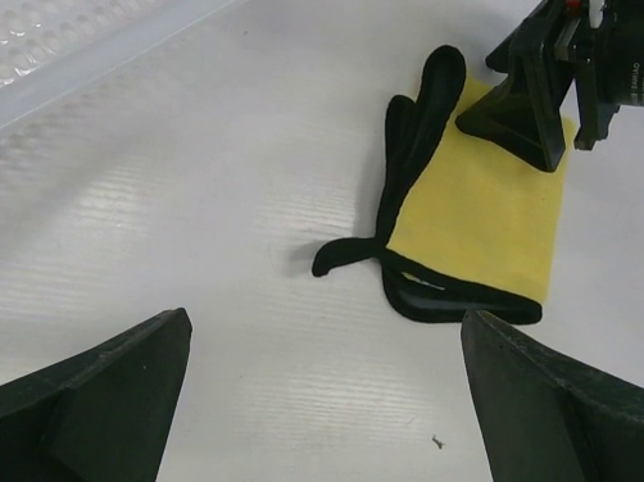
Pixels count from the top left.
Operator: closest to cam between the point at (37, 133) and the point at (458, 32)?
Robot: the point at (37, 133)
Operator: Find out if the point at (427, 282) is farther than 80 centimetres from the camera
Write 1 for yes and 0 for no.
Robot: 0
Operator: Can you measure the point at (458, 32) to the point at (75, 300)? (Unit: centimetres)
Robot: ~30.6 centimetres
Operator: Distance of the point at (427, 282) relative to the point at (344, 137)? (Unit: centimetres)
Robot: ~11.1 centimetres
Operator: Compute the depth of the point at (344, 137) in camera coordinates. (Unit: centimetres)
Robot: ~32.9 centimetres
